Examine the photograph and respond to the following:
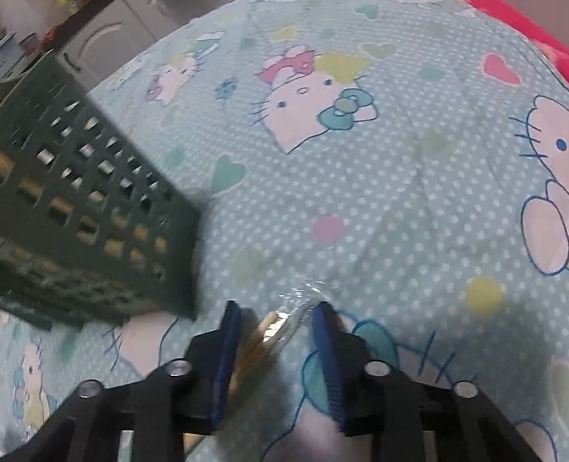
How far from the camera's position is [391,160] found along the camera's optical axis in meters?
0.14

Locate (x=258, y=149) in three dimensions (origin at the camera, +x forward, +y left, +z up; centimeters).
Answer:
(17.3, 1.5, 4.8)

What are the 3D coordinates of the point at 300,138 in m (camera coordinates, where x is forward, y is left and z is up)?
(0.165, -0.009, 0.052)

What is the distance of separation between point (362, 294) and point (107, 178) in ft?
0.38

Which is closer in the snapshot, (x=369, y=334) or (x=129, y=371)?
(x=369, y=334)

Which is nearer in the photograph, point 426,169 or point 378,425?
point 378,425

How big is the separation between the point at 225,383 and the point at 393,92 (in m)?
0.17

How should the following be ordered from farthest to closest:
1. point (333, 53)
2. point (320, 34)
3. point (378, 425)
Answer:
point (320, 34) > point (333, 53) > point (378, 425)

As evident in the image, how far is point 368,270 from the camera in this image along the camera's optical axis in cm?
11.7

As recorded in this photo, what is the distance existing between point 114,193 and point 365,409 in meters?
0.12

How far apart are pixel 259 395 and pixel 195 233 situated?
3.66 inches

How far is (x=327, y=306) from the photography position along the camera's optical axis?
113mm

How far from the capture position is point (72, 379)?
14.9 centimetres

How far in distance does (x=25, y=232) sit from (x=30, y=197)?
12 millimetres

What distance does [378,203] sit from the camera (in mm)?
129

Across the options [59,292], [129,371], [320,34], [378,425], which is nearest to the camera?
[378,425]

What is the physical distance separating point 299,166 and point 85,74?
141.5 cm

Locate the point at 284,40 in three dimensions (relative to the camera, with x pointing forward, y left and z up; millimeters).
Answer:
(229, -1, 168)

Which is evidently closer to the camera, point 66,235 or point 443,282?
point 66,235

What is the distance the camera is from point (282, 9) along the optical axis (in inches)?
10.64

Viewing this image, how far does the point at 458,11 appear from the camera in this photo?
167 mm

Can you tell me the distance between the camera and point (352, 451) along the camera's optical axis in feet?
0.28

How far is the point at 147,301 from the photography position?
131 mm
